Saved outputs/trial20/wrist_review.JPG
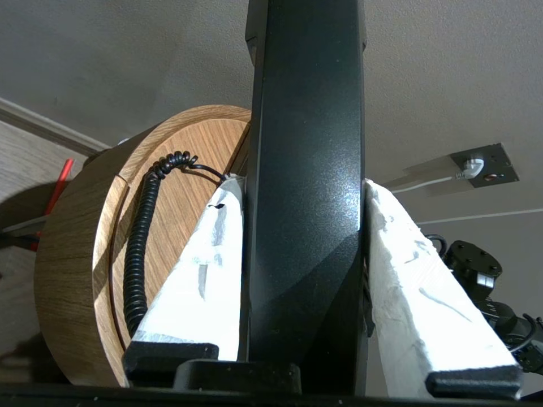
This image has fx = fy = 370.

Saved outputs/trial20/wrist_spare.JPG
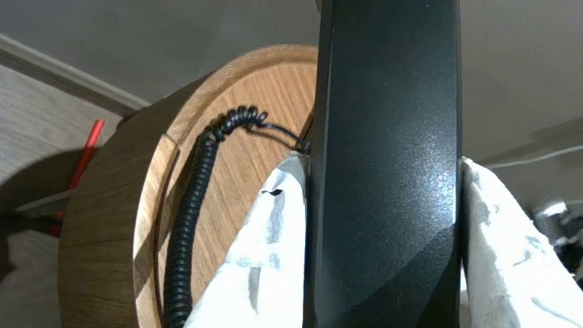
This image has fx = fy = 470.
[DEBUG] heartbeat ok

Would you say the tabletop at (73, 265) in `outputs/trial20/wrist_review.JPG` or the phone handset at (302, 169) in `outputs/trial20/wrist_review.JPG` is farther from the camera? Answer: tabletop
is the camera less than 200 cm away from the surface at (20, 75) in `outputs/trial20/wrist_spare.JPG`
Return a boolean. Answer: true
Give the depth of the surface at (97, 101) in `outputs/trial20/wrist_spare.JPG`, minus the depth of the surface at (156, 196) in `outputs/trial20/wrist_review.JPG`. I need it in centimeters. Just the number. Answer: 52.5
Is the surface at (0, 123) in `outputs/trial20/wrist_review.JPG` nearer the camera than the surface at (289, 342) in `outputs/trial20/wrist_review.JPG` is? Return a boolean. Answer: false
